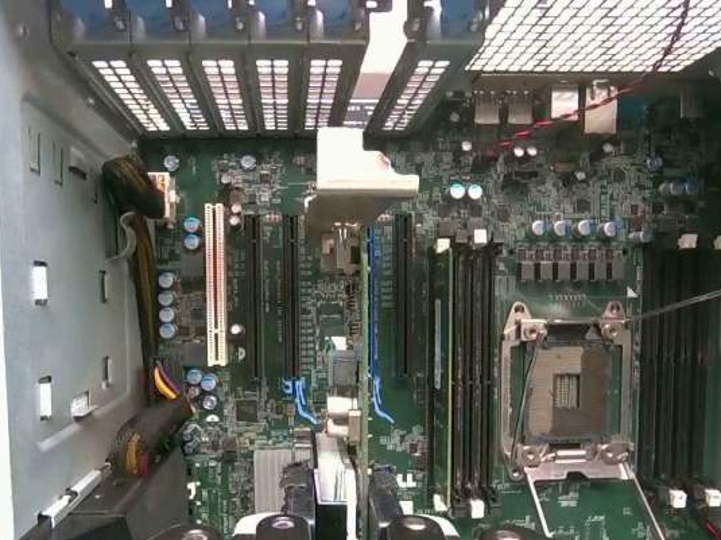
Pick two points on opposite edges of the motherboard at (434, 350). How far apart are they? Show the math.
Actual size ~ 32.0 cm
Opposite edges: (159, 350), (716, 350)
Apparent size = 716 - 159 = 557 px
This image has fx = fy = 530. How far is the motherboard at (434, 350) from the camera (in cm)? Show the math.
Depth = focal length * actual size / apparent size = 530 * 32.0 / 557 = 30.4 cm
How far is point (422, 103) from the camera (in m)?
0.242
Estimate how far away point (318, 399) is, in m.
0.299
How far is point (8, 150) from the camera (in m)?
0.154
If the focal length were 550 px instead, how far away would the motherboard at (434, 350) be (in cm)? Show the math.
Depth = focal length * actual size / apparent size = 550 * 32.0 / 557 = 31.6 cm
